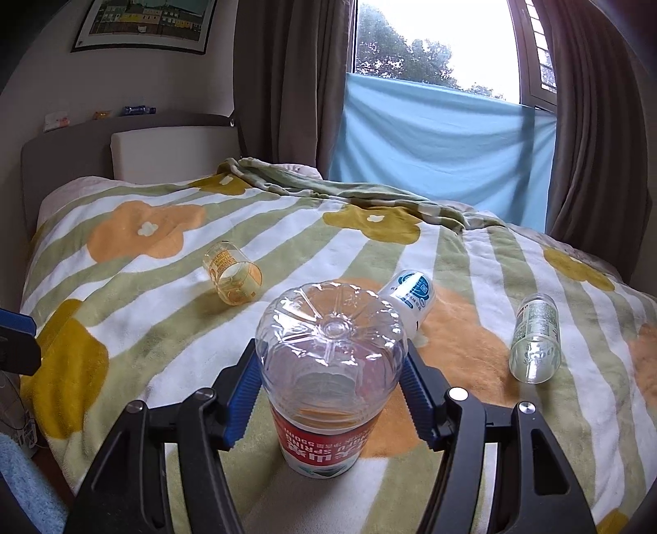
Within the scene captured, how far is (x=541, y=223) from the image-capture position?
0.84 metres

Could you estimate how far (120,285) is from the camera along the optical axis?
10.62 inches

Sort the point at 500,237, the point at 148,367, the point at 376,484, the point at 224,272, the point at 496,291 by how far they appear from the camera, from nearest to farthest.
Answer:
1. the point at 376,484
2. the point at 148,367
3. the point at 224,272
4. the point at 496,291
5. the point at 500,237

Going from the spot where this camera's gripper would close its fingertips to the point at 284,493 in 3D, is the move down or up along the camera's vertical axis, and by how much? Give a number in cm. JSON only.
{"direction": "down", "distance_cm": 10.1}

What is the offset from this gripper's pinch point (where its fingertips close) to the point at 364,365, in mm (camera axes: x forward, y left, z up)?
(-42, -11, 6)

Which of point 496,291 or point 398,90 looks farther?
point 398,90

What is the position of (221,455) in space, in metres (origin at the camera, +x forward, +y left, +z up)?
(0.135, 0.077, -0.124)

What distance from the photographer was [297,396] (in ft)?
0.29

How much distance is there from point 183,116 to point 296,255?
39.09 inches

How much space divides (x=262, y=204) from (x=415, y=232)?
404 mm

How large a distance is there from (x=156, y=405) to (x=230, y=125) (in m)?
1.36

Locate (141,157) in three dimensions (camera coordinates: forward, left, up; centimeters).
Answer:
(65.8, 69.8, 45.5)

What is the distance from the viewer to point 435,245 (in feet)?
1.65

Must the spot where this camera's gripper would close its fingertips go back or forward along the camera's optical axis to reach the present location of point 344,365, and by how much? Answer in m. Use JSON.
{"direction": "back", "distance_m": 0.043}

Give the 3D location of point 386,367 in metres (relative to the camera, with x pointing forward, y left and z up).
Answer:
(0.090, -0.021, -0.033)

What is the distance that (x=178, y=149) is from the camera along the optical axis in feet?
2.62

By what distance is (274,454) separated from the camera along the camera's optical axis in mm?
144

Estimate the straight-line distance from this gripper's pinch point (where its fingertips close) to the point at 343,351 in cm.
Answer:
4.2

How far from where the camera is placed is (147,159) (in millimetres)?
687

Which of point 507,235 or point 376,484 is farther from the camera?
point 507,235

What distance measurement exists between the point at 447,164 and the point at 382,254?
2.713ft

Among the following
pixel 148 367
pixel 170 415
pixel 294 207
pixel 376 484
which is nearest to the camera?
pixel 170 415

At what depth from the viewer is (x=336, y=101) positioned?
36.42 inches

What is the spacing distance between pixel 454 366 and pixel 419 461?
0.364 ft

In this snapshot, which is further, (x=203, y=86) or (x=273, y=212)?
(x=203, y=86)

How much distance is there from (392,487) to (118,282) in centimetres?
39.6

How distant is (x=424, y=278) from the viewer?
27.3cm
